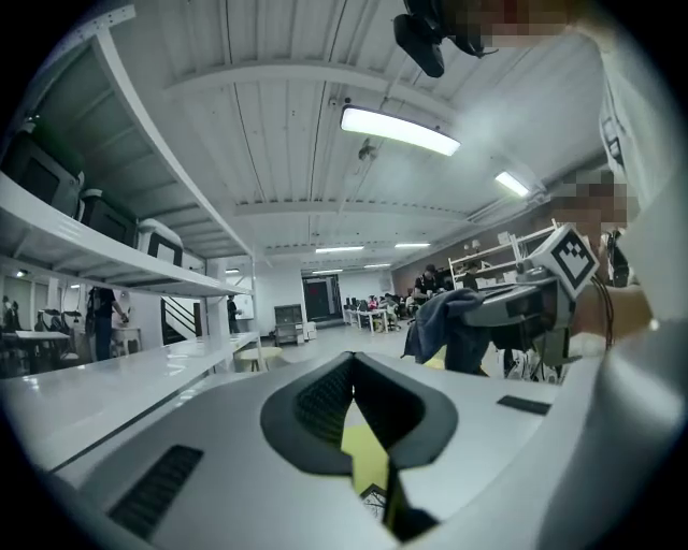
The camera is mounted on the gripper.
depth of pixel [446, 218]
Answer in m.
3.3
Next, the distance between pixel [284, 207] and pixel [339, 241]. Answer in m.
2.2
Depth of pixel [339, 241] from the viewer in m?
4.4
Pixel [244, 183] and pixel [309, 286]: which of them is farther from the lens?
pixel [309, 286]
I want the one farther from the camera, pixel [220, 242] or pixel [284, 207].
pixel [284, 207]
What is the true 3D distance from pixel [244, 183] to pixel [446, 218] in m?
4.0
need distance pixel [220, 242] to pixel [309, 286]
Answer in m.
4.6
How far away from the viewer does pixel [326, 149] sit in m?
1.6
